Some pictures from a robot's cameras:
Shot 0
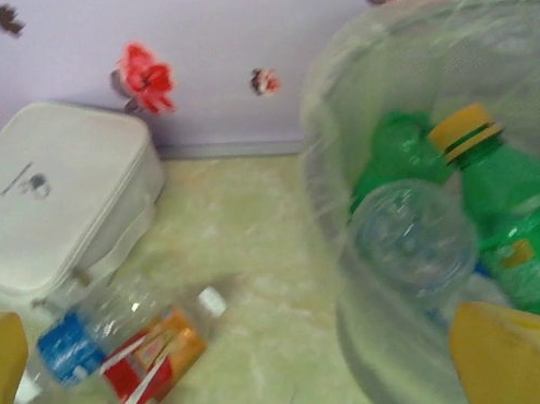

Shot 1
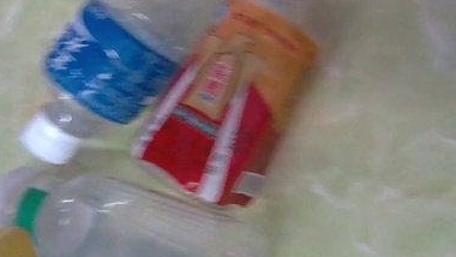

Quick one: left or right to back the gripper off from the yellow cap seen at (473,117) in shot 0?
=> left
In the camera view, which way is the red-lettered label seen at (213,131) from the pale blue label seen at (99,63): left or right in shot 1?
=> right
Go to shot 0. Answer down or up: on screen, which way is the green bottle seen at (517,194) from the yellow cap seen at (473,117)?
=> down
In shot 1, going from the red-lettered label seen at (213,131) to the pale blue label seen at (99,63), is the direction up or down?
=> up
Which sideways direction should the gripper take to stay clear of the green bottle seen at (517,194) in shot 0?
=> left
